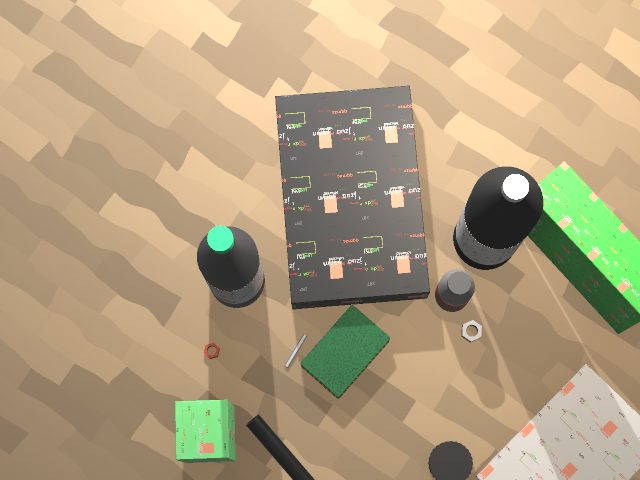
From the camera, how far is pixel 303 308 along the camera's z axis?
6.043ft

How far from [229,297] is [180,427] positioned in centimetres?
18.1

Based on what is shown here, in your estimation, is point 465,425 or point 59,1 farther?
point 59,1

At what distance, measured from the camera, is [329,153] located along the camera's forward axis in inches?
71.89

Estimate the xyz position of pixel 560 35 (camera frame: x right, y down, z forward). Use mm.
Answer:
(342, -290, 1917)

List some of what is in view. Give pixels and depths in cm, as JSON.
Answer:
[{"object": "bottle", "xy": [231, 266], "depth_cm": 162.7}]

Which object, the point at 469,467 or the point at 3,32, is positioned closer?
the point at 469,467

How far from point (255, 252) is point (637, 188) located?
0.568 meters

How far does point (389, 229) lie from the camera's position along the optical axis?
5.924 ft

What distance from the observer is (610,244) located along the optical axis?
66.91 inches

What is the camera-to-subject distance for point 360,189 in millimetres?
1816

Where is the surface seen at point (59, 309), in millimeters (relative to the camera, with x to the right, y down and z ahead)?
(-356, 95, 1845)

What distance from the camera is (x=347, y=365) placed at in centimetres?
179.8

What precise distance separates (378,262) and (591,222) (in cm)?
28.5

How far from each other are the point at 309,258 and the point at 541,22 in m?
0.485

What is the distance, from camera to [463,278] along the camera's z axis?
5.724 ft

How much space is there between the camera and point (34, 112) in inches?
74.76
